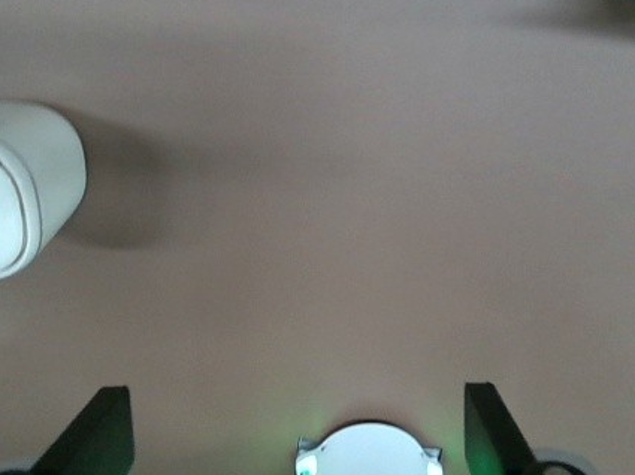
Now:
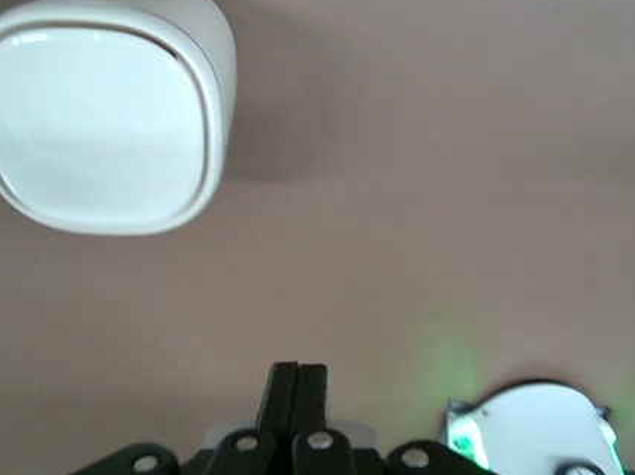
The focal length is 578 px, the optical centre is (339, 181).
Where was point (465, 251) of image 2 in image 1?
[284, 305]
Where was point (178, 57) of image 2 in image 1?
[1, 164]
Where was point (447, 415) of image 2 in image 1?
[297, 452]
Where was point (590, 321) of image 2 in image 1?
[403, 367]
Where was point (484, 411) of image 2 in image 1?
[323, 447]
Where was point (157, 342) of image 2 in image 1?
[47, 381]
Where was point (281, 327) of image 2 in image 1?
[145, 369]
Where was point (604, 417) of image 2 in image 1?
[436, 456]
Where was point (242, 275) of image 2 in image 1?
[109, 324]
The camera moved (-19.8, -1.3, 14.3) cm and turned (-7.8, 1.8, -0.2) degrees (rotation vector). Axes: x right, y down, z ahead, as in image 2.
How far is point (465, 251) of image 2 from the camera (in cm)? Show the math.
In image 1: (284, 305)
Lens distortion: small
Corrected for the turn = (284, 305) rotated by (7.8, -1.8, 0.2) degrees = (267, 225)
Parallax in x = 267 − 465 = -198 px
Pixels from centre = 267 − 339 = -72 px
Depth = (focal length × move right − pixels from centre × move ahead) / parallax = (578 × (-19.8) − (-72) × 14.3) / (-198) = (-11444.4 − (-1029.6)) / (-198) = -10414.8 / (-198) = 52.6 cm
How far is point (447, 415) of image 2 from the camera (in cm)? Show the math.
In image 1: (297, 452)
Lens distortion: small
Corrected for the turn = (297, 452) rotated by (7.8, -1.8, 0.2) degrees = (281, 362)
Parallax in x = 281 − 447 = -166 px
Pixels from centre = 281 − 339 = -58 px
Depth = (focal length × move right − pixels from centre × move ahead) / parallax = (578 × (-19.8) − (-58) × 14.3) / (-166) = (-11444.4 − (-829.4)) / (-166) = -10615 / (-166) = 63.9 cm
